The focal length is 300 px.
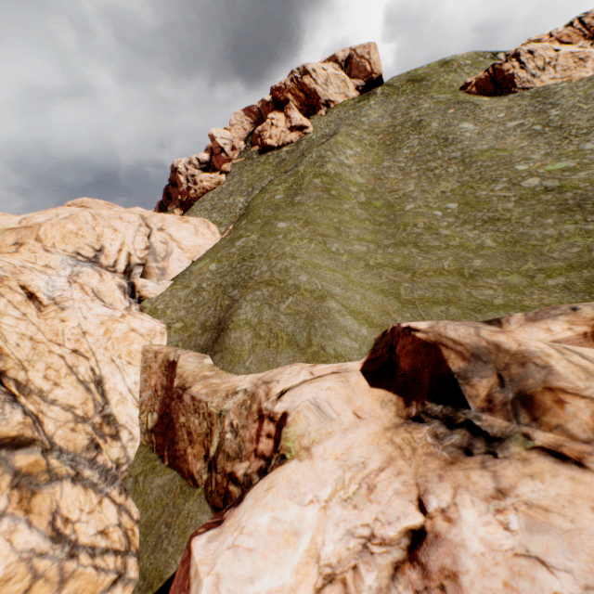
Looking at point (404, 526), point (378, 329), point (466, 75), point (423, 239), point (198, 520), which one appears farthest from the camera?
point (466, 75)

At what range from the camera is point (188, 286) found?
2405cm

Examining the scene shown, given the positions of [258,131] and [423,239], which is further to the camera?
[258,131]

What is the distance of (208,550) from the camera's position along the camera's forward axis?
6.86 m

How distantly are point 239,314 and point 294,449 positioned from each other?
31.3 ft

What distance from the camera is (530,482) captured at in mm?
6668

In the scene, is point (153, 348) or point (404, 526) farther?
point (153, 348)

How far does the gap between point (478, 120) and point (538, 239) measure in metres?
28.0

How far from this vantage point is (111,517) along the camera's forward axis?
1078cm

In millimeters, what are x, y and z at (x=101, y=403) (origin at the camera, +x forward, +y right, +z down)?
(14250, -9374, 5099)

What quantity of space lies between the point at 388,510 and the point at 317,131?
2563 inches

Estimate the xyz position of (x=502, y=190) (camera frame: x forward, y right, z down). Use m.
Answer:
(24.08, 16.67, -8.62)

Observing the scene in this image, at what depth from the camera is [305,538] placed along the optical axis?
22.6 feet

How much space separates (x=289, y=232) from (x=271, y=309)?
32.0 ft

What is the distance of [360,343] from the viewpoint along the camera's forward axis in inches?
580

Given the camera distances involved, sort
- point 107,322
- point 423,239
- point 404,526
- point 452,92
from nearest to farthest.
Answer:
point 404,526 → point 107,322 → point 423,239 → point 452,92

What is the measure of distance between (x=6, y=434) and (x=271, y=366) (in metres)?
9.45

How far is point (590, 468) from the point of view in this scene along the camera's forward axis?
21.1 ft

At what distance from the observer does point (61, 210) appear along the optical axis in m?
25.0

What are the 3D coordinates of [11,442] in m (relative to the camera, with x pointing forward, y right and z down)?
(9.03, -8.68, 4.42)

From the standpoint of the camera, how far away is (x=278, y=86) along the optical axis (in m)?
66.2

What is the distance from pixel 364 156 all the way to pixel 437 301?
29.5m

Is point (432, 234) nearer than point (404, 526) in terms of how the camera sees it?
No
